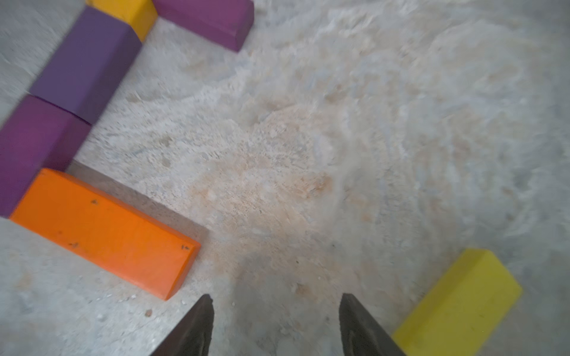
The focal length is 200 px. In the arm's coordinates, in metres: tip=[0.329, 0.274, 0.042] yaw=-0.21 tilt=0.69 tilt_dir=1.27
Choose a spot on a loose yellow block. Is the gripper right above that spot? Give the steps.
Loose yellow block: pixel (459, 302)
Spot straight below the gripper: (273, 288)
Gap right in the image ≈ 0.107 m
Gap up in the image ≈ -0.005 m
Image right, in the arm's axes = (cos(yaw), sin(yaw)) = (cos(-0.21), sin(-0.21)) = (0.978, -0.208)
Image up, in the arm's axes = (-sin(yaw), cos(yaw)) = (0.208, 0.978)
Move = gap right × image right + gap up × image up = 0.107 × (0.978, -0.208) + (-0.005) × (0.208, 0.978) = (0.104, -0.027) m
New position = tip + move = (0.329, 0.274) + (0.104, -0.027) = (0.433, 0.247) m
Distance to move = √(0.104² + (-0.027)²) = 0.107 m
Lined up (within 0.02 m)? 0.107 ≥ 0.02, so no
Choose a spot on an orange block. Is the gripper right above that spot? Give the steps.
Orange block: pixel (105, 231)
Spot straight below the gripper: (273, 288)
Gap right in the image ≈ -0.091 m
Gap up in the image ≈ 0.031 m
Image right, in the arm's axes = (cos(yaw), sin(yaw)) = (cos(-0.21), sin(-0.21)) = (0.978, -0.208)
Image up, in the arm's axes = (-sin(yaw), cos(yaw)) = (0.208, 0.978)
Move = gap right × image right + gap up × image up = -0.091 × (0.978, -0.208) + 0.031 × (0.208, 0.978) = (-0.083, 0.049) m
New position = tip + move = (0.329, 0.274) + (-0.083, 0.049) = (0.246, 0.323) m
Distance to move = √((-0.083)² + 0.049²) = 0.096 m
Lined up (within 0.02 m)? 0.096 ≥ 0.02, so no
